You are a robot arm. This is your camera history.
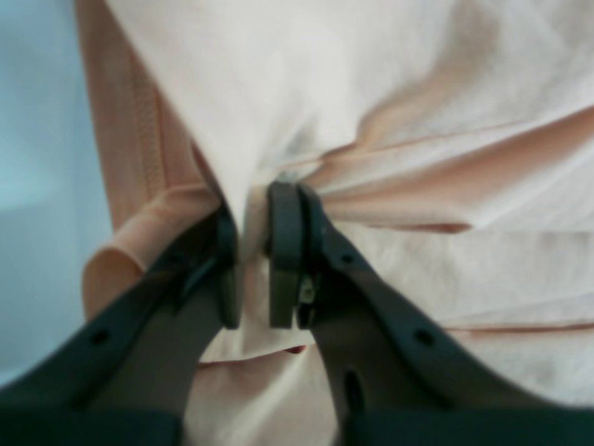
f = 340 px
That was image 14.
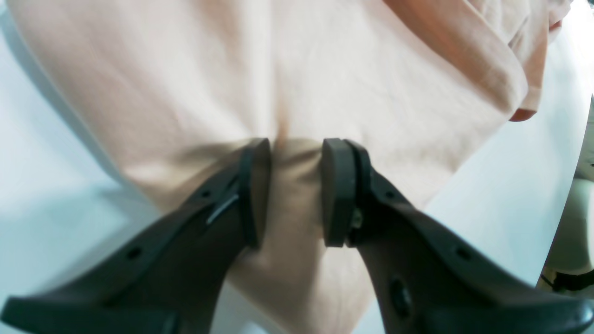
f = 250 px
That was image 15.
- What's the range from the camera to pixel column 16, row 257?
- approximately 7.8 centimetres
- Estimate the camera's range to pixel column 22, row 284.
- approximately 7.8 centimetres
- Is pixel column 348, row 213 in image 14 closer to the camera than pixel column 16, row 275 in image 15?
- nope
